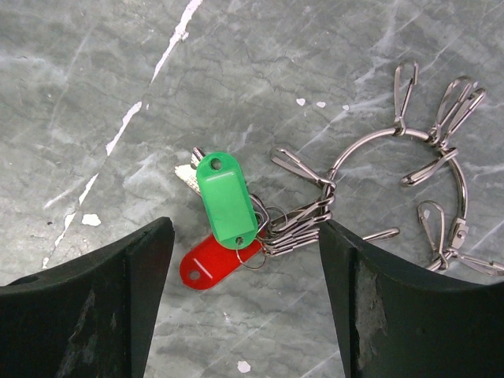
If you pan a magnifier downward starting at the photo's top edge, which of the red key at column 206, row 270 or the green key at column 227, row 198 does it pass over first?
The green key
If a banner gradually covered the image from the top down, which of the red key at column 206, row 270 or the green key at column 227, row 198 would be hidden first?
The green key
